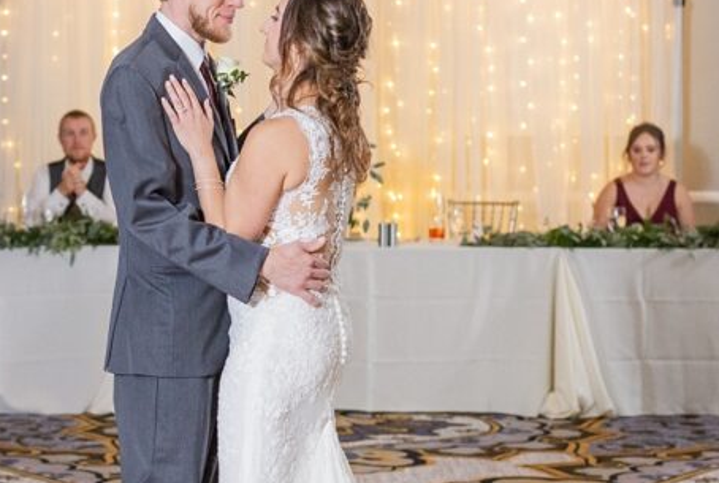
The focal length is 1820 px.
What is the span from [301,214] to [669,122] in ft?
24.2

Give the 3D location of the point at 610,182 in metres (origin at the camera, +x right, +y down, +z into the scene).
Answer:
(1.30, -0.30, 9.62)

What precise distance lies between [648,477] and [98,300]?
8.37 feet

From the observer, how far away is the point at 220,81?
3860 millimetres

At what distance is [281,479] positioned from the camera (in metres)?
3.40

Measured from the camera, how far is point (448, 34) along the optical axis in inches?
409

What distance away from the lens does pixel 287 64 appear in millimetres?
3379

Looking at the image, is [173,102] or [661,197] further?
[661,197]

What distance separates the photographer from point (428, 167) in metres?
10.4

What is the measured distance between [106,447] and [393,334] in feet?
4.75

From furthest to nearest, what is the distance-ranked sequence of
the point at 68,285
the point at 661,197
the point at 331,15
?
the point at 661,197, the point at 68,285, the point at 331,15

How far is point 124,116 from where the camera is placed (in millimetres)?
3324

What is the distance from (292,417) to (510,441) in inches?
159

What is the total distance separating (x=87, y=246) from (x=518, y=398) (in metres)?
1.98

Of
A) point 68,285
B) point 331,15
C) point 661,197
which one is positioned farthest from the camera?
point 661,197

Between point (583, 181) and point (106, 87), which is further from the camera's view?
point (583, 181)

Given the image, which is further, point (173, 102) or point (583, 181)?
point (583, 181)

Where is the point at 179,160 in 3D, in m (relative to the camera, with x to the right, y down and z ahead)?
(-0.33, -0.15, 3.38)

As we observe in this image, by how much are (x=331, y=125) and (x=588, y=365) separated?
15.5 feet

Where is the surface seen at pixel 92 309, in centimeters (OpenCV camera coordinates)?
(-116, 30, 784)

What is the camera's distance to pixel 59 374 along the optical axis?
7865 mm

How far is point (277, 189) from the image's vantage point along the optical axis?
3342 millimetres

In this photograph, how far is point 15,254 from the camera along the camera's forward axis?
7.79 m
